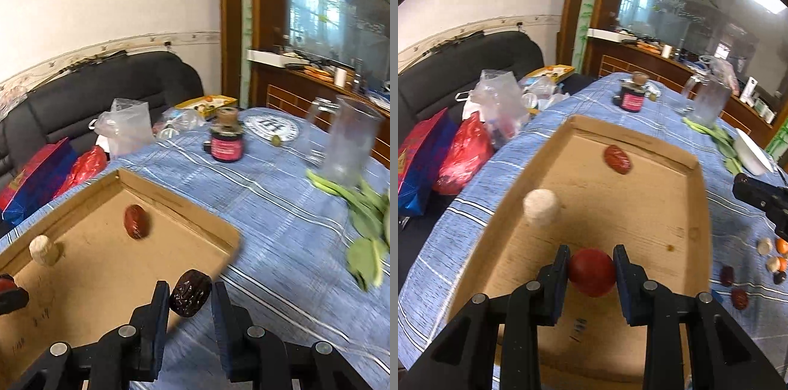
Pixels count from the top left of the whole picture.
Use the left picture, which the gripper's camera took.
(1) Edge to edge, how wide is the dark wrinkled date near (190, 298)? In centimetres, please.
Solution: 1.9 cm.
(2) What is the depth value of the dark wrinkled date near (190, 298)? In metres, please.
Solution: 0.113 m.
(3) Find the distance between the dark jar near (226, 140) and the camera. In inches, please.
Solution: 13.1 in.
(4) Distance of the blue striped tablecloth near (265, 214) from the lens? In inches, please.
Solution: 11.1 in.
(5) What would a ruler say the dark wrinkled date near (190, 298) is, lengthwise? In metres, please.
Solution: 0.026 m.
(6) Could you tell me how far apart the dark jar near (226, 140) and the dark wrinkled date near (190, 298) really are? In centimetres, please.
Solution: 28.6 cm.
